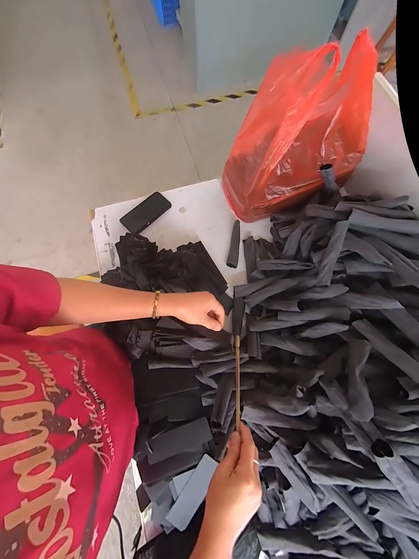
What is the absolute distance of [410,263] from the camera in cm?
42.7

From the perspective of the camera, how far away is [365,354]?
387 millimetres

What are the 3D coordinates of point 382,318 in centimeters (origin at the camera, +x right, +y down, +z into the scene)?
(36.9, 8.3, 45.0)

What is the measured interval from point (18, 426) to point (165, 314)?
239 mm

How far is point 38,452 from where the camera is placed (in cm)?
19.3

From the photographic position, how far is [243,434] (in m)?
0.36

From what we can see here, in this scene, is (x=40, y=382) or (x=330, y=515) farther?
(x=330, y=515)

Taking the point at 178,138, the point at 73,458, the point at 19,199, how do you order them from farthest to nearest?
the point at 178,138, the point at 19,199, the point at 73,458

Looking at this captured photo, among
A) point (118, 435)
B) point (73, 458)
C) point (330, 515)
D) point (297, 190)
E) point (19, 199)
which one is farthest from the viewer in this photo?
point (19, 199)

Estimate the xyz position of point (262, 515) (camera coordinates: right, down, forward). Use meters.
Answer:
(0.112, 0.504, 0.452)

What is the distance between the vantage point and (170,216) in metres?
0.71

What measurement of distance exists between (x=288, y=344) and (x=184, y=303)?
0.28 metres

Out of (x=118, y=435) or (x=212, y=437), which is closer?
(x=118, y=435)

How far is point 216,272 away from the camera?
638 millimetres

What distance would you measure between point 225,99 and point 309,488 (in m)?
2.57

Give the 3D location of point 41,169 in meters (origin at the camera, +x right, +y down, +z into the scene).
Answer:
(-1.299, -0.854, 1.636)

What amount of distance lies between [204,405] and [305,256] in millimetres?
463

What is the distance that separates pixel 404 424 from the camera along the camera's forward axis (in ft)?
1.05

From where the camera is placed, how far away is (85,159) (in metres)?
1.74

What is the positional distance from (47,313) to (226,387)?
390mm

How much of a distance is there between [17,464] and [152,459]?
392mm

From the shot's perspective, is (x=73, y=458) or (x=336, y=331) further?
(x=336, y=331)

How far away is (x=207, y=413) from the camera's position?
1.621 feet
